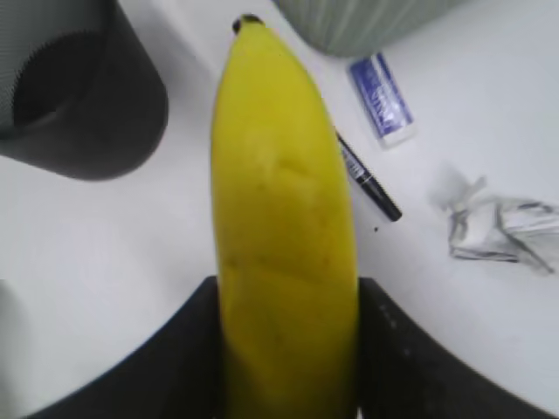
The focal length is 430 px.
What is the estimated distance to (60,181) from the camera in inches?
8.61

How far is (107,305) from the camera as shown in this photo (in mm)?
218

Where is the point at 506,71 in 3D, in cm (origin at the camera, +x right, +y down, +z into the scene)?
(12.5, -6.7, 23.9)

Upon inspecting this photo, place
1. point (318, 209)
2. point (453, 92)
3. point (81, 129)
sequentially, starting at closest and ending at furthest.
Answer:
point (318, 209) < point (81, 129) < point (453, 92)

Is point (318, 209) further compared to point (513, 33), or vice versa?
point (513, 33)

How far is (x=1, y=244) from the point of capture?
0.707 ft

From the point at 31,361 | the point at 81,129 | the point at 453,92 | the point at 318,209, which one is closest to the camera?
the point at 318,209

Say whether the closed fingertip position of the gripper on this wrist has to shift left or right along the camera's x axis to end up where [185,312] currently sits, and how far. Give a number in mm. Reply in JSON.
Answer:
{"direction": "left", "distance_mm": 24}

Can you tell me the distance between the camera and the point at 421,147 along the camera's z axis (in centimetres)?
23.4

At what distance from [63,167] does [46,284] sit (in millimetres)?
77

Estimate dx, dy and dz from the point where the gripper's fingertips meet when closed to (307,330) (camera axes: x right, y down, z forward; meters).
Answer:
(0.003, -0.007, -0.032)

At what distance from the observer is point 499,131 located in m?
0.24

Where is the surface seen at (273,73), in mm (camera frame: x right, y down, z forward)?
(-1, -27, 98)

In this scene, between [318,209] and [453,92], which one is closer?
[318,209]

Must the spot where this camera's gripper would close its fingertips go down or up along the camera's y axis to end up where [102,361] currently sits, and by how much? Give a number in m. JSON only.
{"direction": "down", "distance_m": 0.049}

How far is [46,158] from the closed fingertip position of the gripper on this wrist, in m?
0.10

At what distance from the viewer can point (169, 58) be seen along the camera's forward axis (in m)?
0.23

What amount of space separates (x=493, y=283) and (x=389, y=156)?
88 millimetres

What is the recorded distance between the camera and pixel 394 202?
23.1 centimetres

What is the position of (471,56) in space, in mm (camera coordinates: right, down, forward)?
(105, -75, 238)

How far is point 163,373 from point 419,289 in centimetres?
18.4

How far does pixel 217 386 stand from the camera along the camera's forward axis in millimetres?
102

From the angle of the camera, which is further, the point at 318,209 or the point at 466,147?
the point at 466,147

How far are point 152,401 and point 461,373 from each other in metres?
0.05

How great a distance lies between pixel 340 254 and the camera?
9.3cm

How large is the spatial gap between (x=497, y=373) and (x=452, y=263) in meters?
0.06
